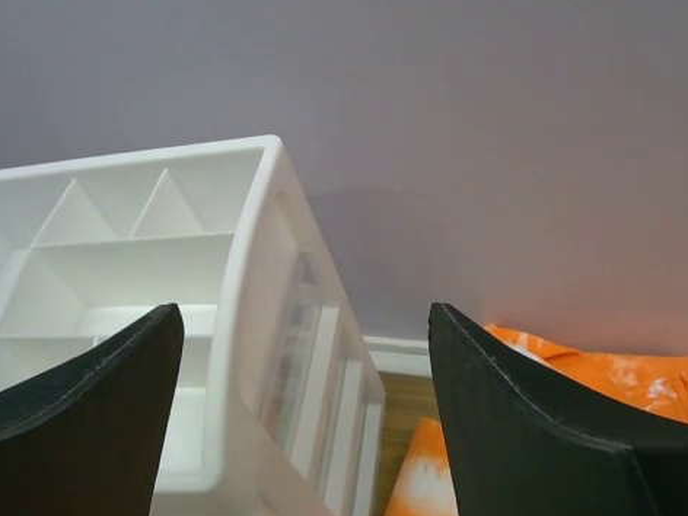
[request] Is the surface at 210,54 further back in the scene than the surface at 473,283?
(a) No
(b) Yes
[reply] a
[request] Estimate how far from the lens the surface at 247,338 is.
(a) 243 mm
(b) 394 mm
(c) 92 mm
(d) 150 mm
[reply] a
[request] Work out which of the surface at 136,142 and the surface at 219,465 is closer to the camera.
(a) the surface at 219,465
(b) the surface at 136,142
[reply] a
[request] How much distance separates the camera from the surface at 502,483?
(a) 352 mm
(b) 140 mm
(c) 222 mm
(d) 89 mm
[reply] d
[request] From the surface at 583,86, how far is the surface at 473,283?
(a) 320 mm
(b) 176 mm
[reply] b
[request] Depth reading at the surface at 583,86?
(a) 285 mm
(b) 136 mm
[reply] a
